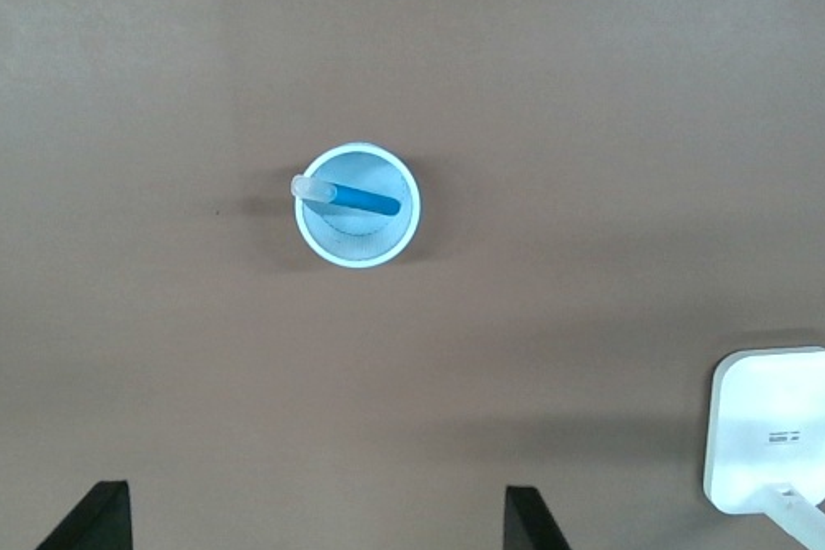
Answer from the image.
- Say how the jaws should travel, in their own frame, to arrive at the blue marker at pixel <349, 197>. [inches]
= 0.1 to the right, then 3.0 up, then 13.0 forward
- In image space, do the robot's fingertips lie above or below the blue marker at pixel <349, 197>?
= below
